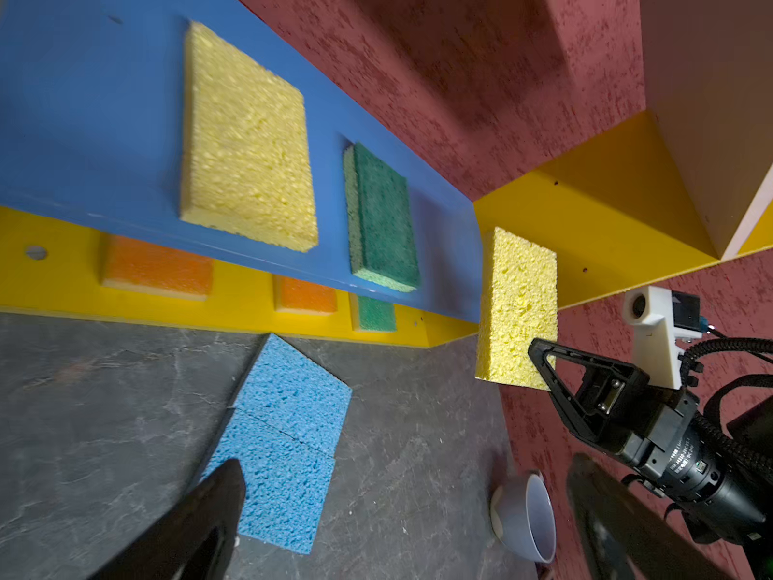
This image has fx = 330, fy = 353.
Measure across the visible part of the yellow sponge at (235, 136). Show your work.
Real span ≈ 8.1 cm
Edges: (184, 135), (307, 138)
Span in pixels = √((307 − 184)² + (138 − 135)²) = 123 px
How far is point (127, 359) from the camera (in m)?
0.246
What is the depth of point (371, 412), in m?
0.424
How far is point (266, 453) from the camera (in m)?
0.293
